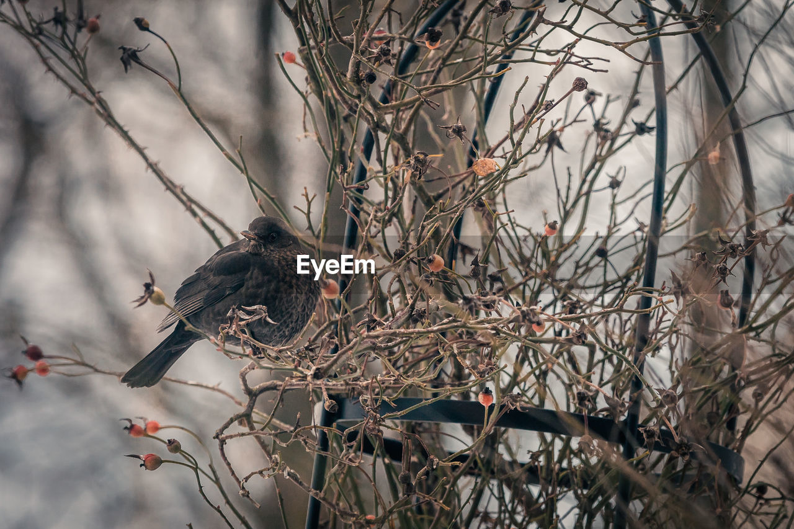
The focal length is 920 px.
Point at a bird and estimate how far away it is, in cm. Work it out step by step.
Location: (237, 289)
Edge pixels: (121, 379), (305, 251)
Apparent size = sqrt((305 - 121)**2 + (379 - 251)**2) = 224 px
Actual size ~ 21.0 cm
Depth = focal length * actual size / apparent size = 920 * 21.0 / 224 = 86.2 cm
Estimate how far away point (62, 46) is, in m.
0.724
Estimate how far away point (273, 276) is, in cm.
86.1
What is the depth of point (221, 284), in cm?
85.9
